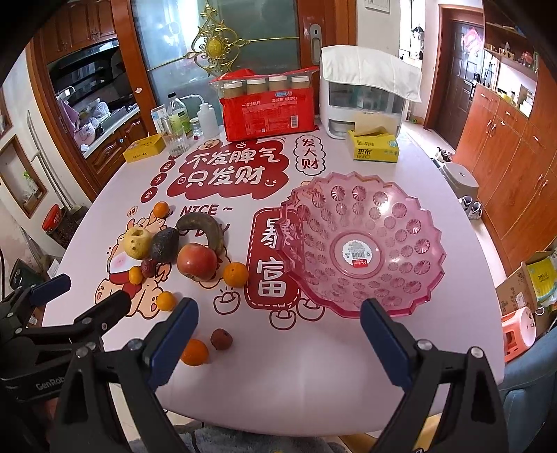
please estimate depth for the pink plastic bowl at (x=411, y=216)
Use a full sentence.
From the viewpoint of this photo, the pink plastic bowl at (x=411, y=216) is 0.333 m away.
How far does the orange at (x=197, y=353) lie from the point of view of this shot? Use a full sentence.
The orange at (x=197, y=353) appears at a camera distance of 0.243 m.
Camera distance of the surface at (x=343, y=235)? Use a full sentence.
From the lens, the surface at (x=343, y=235) is about 0.376 m away.
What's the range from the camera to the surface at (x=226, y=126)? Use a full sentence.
The surface at (x=226, y=126) has a depth from the camera of 0.583 m.
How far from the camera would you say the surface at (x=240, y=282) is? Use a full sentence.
Measured from the camera, the surface at (x=240, y=282) is 0.317 m away.
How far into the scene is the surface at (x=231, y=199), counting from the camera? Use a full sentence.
Relative to the camera, the surface at (x=231, y=199) sits at a depth of 0.461 m.
